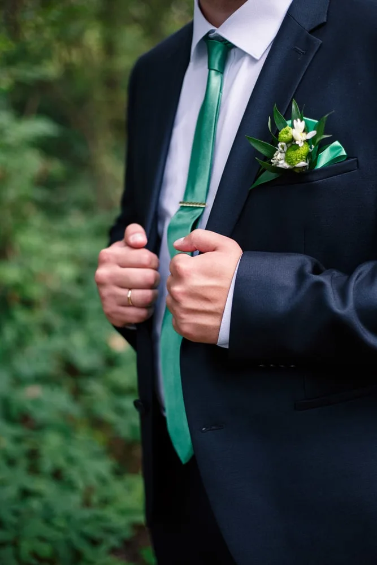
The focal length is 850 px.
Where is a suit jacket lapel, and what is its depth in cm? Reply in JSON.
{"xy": [164, 121], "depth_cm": 99.7}
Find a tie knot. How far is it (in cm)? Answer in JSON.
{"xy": [217, 52], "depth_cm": 89.0}
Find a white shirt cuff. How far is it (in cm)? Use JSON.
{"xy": [227, 315], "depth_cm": 81.7}
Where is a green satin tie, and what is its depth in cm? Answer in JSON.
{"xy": [184, 229], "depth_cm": 88.7}
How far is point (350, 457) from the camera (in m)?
0.833
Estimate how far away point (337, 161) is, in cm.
80.6
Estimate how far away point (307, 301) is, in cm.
79.0
